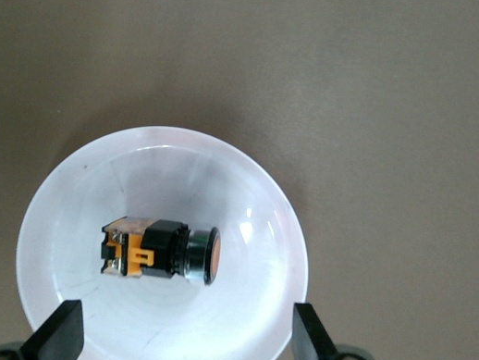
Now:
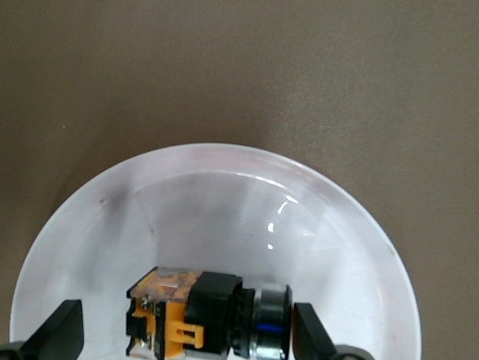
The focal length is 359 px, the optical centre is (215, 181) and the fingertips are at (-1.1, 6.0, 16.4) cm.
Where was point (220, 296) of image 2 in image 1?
[166, 232]
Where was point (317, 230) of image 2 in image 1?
[242, 192]
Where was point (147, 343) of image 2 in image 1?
[116, 264]
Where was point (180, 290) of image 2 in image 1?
[140, 228]
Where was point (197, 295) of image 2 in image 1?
[151, 231]
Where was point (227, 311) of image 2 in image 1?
[171, 242]
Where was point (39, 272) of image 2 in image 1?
[38, 217]
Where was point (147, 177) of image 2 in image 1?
[120, 149]
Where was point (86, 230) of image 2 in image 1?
[73, 188]
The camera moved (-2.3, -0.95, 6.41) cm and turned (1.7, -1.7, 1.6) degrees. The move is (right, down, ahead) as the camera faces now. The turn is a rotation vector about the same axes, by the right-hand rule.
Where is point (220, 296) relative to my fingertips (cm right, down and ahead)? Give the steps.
Match in image 1: (166, 232)
Lens distortion: small
Corrected for the turn = (166, 232) rotated by (-1.7, 1.7, -1.6) degrees = (178, 244)
Shift in y = 244 - 296 = -52 px
Pixels from centre = 244 - 181 = 63 px
Depth = (focal length × move down - pixels from centre × move ahead) / shift = (359 × (-0.95) - 63 × 6.41) / (-52) = (-341.05 - 403.83) / (-52) = -744.88 / (-52) = 14.3 cm
Right of the camera = (x - centre x) × depth / focal length = (220 - 215) × 14.3 / 359 = 0.2 cm
Down from the camera = (y - centre y) × depth / focal length = (296 - 181) × 14.3 / 359 = 4.6 cm
Offset = (right, down, depth) - fingertips = (0.2, 4.6, 14.3) - (-1.1, 6.0, 16.4) = (1.3, -1.4, -2.1) cm
Between the fingers? maybe
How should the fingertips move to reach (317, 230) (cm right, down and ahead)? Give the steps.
Match in image 1: (242, 192)
Lens distortion: small
Corrected for the turn = (242, 192) rotated by (-1.7, 1.7, -1.6) degrees = (253, 202)
Shift in x = 253 - 317 = -64 px
Pixels from centre = 253 - 215 = 38 px
Depth = (focal length × move right - pixels from centre × move ahead) / shift = (359 × (-2.3) - 38 × 6.41) / (-64) = (-825.7 - 243.58) / (-64) = -1069.28 / (-64) = 16.7 cm
Right of the camera = (x - centre x) × depth / focal length = (317 - 215) × 16.7 / 359 = 4.7 cm
Down from the camera = (y - centre y) × depth / focal length = (230 - 181) × 16.7 / 359 = 2.3 cm
Offset = (right, down, depth) - fingertips = (4.7, 2.3, 16.7) - (-1.1, 6.0, 16.4) = (5.8, -3.7, 0.3) cm
Between the fingers? no
